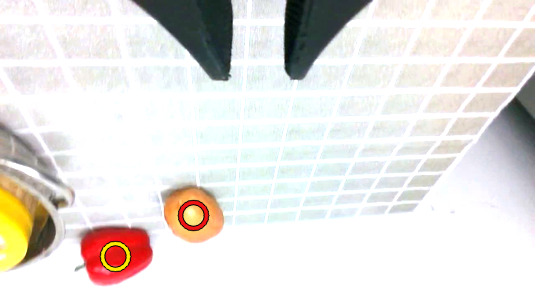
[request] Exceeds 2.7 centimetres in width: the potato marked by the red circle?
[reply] Yep
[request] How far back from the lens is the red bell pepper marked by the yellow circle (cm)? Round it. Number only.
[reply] 47
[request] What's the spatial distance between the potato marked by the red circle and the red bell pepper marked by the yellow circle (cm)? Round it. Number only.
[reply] 13
